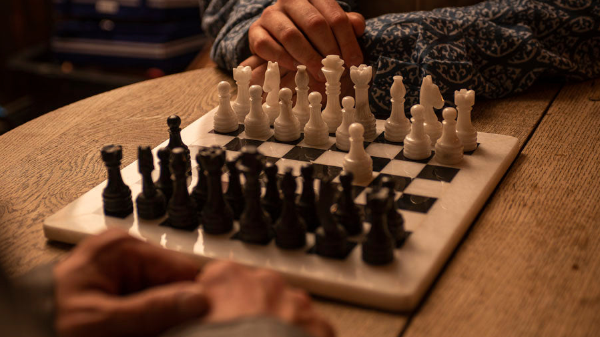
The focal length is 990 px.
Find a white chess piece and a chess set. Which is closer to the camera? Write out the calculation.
White chess piece: at (332, 91), depth: about 102.7 cm
Chess set: at (307, 185), depth: about 83.3 cm
Depths: 83.3 < 102.7
Answer: chess set
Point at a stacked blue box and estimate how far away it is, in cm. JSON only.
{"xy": [127, 25], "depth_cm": 184.6}
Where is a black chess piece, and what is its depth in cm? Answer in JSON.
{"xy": [253, 200], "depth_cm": 81.0}
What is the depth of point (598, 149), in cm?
96.2
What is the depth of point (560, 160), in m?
0.942
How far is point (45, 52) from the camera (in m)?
2.001
